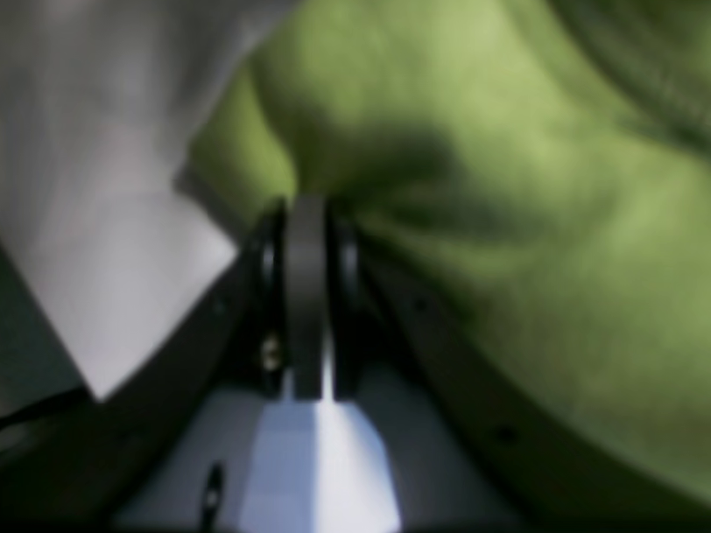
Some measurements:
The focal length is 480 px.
For this image, is the T-shirt @ (591, 262) less than 0.2 m away from the camera? Yes
